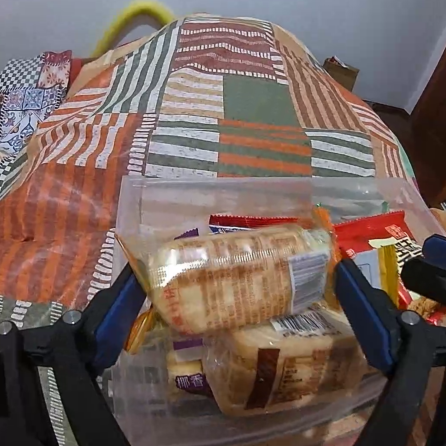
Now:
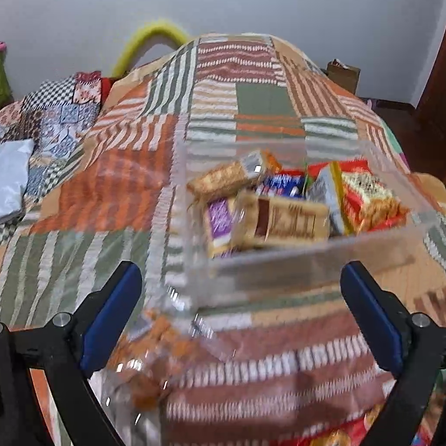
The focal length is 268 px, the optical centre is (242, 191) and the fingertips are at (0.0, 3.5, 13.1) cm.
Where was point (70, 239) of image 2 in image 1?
out of view
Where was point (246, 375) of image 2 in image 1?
out of view
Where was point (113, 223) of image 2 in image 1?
[38, 287]
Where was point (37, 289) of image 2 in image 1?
out of view
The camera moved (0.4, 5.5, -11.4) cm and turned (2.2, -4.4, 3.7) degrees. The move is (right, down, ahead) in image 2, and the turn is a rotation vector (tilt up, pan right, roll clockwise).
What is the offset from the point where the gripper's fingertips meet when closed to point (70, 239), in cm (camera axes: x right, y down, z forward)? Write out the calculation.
In image 1: out of view, so can't triangulate
Depth ≈ 24.9 cm
Right of the camera ≈ -19.1 cm
Down from the camera ≈ 5.3 cm
From the fingertips = (right, down, depth) − fingertips = (-19.1, 5.3, 24.9) − (0.0, 3.5, 13.1) = (-19.1, 1.8, 11.8) cm
If I closed now, would that point be between the fingertips? no
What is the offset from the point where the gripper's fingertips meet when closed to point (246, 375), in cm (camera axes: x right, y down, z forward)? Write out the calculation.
In image 1: out of view, so can't triangulate
Depth ≈ 17.2 cm
Right of the camera ≈ 0.3 cm
Down from the camera ≈ 14.3 cm
From the fingertips = (right, down, depth) − fingertips = (0.3, 14.3, 17.2) − (0.0, 3.5, 13.1) = (0.3, 10.8, 4.1) cm
If I closed now, would that point be between the fingertips? no
